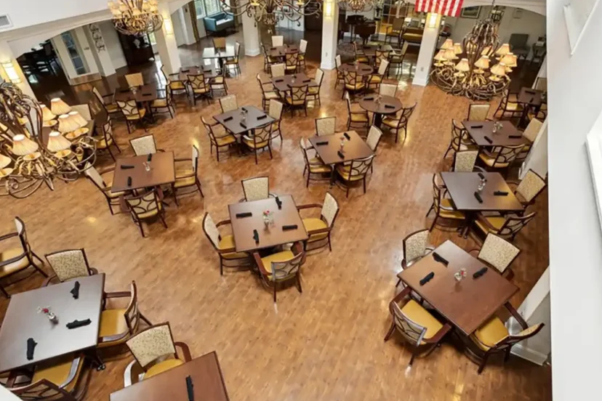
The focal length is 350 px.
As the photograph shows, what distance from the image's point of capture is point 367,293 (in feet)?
18.2

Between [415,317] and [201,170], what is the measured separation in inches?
224

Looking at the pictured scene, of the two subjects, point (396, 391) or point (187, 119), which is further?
point (187, 119)

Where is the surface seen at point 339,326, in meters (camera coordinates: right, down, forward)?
(0.57, 1.87, 5.11)

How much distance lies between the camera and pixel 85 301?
4420mm

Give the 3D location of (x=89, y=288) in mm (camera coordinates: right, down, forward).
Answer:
(-2815, 1169, 4578)

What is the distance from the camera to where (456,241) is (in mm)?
6392

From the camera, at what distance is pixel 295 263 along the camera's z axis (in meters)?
5.15

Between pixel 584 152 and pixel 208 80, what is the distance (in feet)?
34.2

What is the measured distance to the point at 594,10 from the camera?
359cm

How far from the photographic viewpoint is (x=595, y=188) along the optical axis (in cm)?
226

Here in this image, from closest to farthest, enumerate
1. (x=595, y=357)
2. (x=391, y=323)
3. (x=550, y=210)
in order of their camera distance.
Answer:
(x=595, y=357) < (x=550, y=210) < (x=391, y=323)

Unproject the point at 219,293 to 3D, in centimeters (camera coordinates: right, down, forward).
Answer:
(-132, 151, 554)

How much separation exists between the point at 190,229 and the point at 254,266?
1623 millimetres

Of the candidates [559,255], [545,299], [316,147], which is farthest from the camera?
[316,147]

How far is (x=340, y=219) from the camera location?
686cm

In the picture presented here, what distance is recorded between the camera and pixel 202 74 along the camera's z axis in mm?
10776

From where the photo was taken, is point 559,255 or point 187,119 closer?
point 559,255

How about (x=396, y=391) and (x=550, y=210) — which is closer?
(x=550, y=210)

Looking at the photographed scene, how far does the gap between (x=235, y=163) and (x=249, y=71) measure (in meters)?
6.59

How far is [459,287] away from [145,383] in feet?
13.1

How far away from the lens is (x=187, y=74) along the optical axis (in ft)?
36.3

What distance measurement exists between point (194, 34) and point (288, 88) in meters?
9.41
